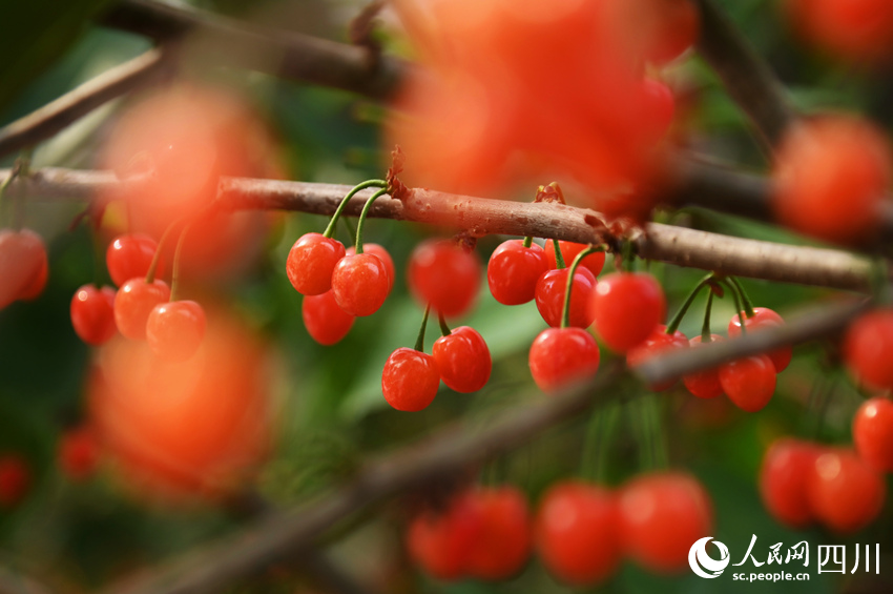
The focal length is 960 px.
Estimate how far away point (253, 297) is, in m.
0.22
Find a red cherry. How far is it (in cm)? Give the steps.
Location: (579, 533)
Opposite edges: (570, 482), (586, 585)
Size in pixels = √((586 - 570)² + (585 - 482)²) = 104 px
Actual size ≈ 1.7 cm
Distance from the camera = focal length · actual size / size in pixels = 960 · 1.7 / 104 = 15.7 cm
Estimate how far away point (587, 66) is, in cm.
6.1
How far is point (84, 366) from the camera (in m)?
0.21
